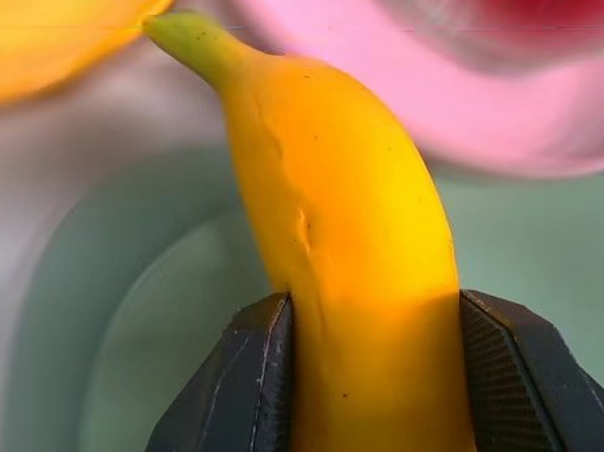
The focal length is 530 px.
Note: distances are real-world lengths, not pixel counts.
<question>how far is it the point at 419,289 to the point at 7,103
A rough figure will do.</question>
<answer>136 mm</answer>
<question>How far back from the lens is the point at 265,71? A rough figure will do.</question>
<answer>120 mm</answer>
<question>How far is the point at 82,336 from where the picture was taken? A rough figure will do.</question>
<answer>131 mm</answer>
<question>Say the depth of the point at 74,16. A rough figure will do.</question>
<answer>181 mm</answer>
<question>Depth of the point at 55,399 from the viewer? A rough figure will do.</question>
<answer>123 mm</answer>
<question>Judging by depth only, is the point at 426,272 nearer to the viewer than the point at 7,103? (Y/N)</question>
<answer>Y</answer>
